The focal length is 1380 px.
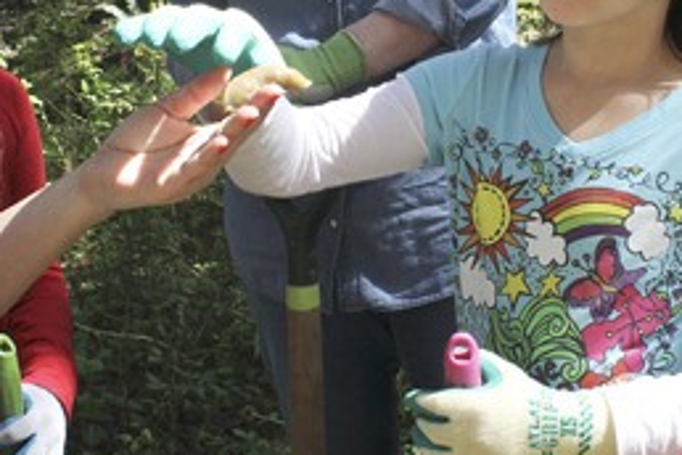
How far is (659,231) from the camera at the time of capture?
1.89 meters

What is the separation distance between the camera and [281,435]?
463cm

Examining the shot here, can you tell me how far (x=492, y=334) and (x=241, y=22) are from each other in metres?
0.59

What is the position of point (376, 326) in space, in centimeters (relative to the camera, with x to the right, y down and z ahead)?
(8, 21, 292)

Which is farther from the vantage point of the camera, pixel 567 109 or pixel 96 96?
pixel 96 96

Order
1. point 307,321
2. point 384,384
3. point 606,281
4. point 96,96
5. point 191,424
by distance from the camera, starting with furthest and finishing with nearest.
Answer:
point 96,96 → point 191,424 → point 384,384 → point 307,321 → point 606,281

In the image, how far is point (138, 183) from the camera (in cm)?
204

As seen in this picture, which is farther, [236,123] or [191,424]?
[191,424]

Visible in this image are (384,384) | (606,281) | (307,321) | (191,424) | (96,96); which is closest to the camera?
(606,281)

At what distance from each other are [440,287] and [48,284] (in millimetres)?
787

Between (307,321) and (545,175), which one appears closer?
(545,175)

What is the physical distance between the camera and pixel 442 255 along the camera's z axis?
2.84 metres

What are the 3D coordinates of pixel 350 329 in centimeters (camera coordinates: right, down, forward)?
(2, 21, 291)

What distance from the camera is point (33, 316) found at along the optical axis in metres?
2.54

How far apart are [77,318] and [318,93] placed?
296cm

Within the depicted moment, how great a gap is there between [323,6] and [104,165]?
0.89 metres

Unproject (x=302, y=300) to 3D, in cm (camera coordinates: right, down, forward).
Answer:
(-7, 13, 246)

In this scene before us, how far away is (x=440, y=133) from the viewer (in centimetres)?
215

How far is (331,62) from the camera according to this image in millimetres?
2574

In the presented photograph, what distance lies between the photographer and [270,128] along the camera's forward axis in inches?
81.6

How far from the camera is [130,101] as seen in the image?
21.7 ft

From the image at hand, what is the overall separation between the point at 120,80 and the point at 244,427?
3.07 meters

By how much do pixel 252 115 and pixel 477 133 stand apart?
350 mm
